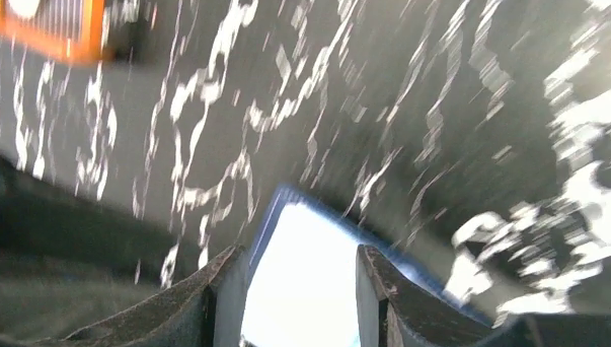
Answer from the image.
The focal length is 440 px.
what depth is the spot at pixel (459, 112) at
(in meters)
0.193
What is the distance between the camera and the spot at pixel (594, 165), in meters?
0.163
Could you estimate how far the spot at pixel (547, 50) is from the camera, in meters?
0.170
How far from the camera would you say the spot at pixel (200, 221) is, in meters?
0.309
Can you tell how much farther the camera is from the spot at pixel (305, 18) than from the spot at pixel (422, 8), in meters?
0.039
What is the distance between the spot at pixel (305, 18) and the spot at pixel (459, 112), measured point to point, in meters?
0.098
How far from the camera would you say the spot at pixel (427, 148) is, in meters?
0.203
